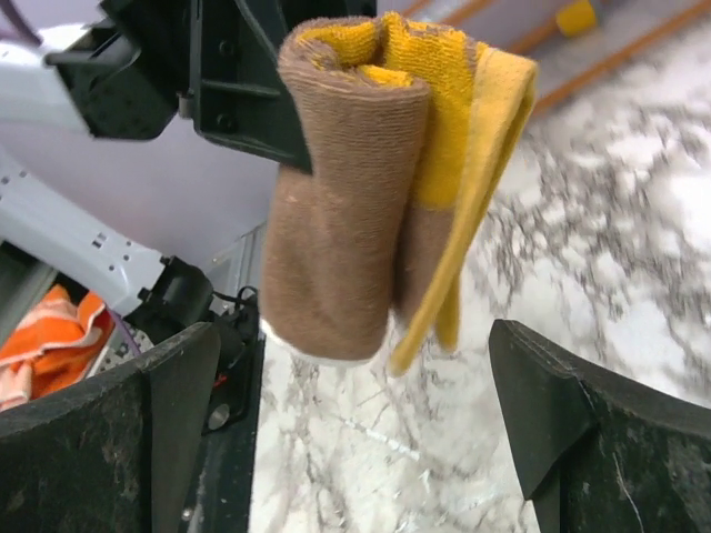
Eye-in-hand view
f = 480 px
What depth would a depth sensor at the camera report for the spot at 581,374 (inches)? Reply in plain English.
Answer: The depth is 3.7 inches.
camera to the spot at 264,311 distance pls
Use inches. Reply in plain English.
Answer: Approximately 8.0 inches.
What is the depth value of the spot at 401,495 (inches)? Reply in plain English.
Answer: Depth: 14.0 inches.
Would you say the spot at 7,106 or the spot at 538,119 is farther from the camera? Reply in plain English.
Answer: The spot at 538,119.
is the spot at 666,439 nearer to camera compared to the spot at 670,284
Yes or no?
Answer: Yes
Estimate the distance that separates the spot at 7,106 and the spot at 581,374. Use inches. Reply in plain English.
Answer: My estimate is 15.7 inches.
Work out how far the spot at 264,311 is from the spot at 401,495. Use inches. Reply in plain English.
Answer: I get 8.9 inches.
